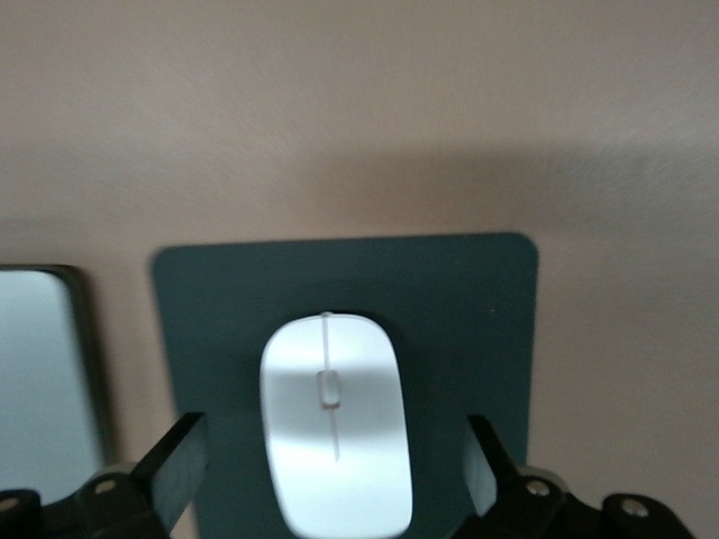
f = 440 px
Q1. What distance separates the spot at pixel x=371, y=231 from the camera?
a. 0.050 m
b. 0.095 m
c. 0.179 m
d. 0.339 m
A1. c

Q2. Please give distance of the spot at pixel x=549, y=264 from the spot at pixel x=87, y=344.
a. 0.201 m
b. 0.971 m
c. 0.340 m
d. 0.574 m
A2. a

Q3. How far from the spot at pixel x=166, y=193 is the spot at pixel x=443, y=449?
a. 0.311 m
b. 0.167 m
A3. b

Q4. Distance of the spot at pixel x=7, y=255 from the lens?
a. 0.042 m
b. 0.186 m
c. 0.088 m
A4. b

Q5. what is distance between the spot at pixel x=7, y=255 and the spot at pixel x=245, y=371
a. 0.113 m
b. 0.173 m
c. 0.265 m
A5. a

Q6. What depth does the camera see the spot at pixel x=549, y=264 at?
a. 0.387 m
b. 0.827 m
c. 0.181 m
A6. c

